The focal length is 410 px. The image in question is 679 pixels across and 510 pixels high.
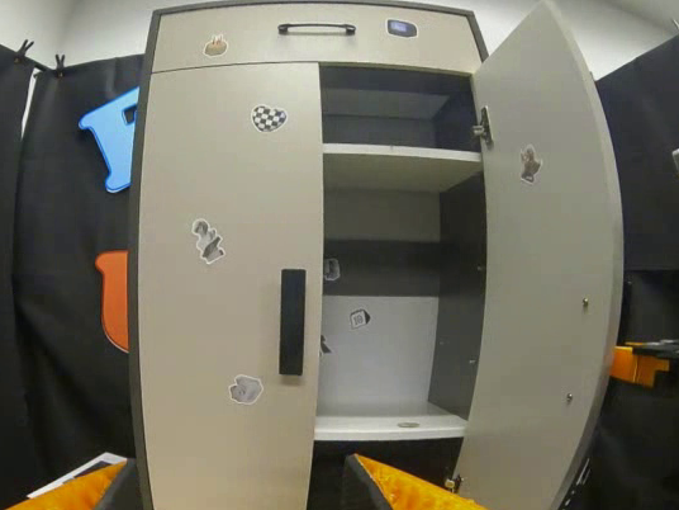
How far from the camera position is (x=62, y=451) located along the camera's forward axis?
2.034 feet

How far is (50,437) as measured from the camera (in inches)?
24.31

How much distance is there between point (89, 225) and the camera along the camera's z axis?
663 millimetres

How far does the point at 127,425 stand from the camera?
651mm

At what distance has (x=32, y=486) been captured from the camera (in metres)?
0.572
